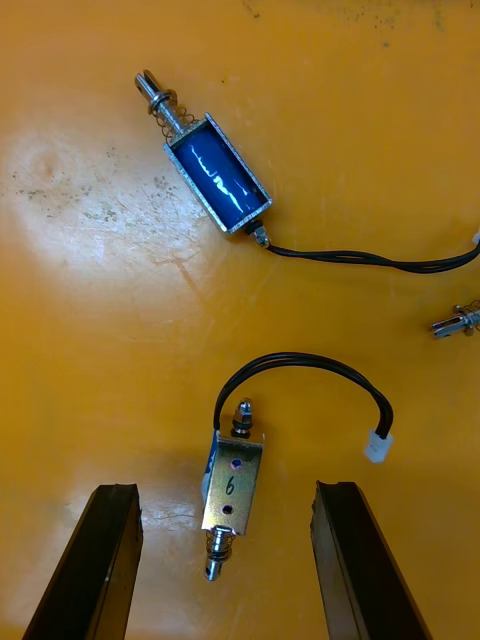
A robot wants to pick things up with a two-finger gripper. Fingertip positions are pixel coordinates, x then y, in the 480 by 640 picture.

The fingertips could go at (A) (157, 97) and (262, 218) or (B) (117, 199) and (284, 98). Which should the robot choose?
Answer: B

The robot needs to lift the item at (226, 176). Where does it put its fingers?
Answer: [[154, 203], [260, 121]]

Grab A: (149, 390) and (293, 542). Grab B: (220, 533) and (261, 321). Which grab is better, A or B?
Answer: A

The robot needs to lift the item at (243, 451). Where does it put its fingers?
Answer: [[180, 365], [307, 490]]

